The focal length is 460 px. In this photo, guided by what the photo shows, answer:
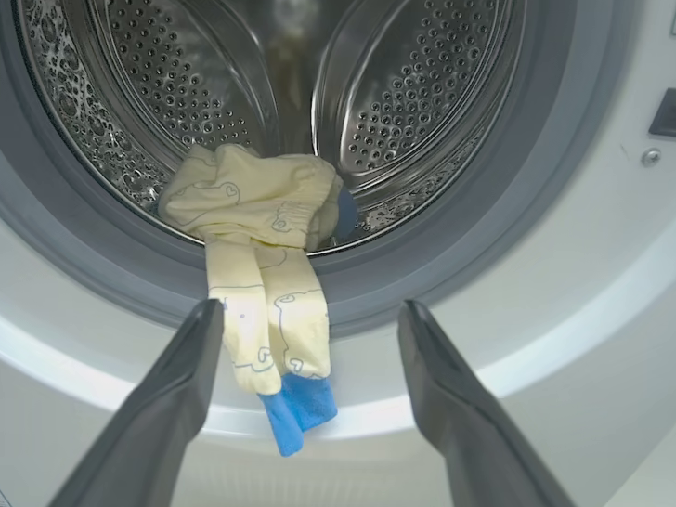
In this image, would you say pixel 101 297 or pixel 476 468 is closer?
pixel 476 468

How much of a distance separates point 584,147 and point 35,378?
36.1 centimetres

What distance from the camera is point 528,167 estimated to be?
226mm

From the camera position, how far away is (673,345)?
270mm

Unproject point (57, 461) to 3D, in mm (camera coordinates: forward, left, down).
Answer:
(356, 231, 171)

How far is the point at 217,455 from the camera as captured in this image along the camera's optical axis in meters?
0.343

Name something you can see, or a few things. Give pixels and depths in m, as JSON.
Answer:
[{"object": "grey seal", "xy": [533, 154], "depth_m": 0.222}]

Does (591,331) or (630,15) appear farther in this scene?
(591,331)

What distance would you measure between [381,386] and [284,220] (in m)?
0.147

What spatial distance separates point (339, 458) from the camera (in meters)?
0.341

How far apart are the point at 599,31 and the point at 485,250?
11.5cm

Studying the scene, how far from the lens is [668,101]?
0.208 meters

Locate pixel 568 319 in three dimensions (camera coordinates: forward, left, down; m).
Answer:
(0.276, -0.136, 0.039)

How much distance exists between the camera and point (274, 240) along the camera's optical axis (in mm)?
363

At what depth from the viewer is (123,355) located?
1.018ft

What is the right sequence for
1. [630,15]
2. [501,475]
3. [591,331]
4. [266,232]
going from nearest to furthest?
[501,475] < [630,15] < [591,331] < [266,232]

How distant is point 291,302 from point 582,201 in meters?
0.171

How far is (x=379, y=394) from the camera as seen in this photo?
322 millimetres
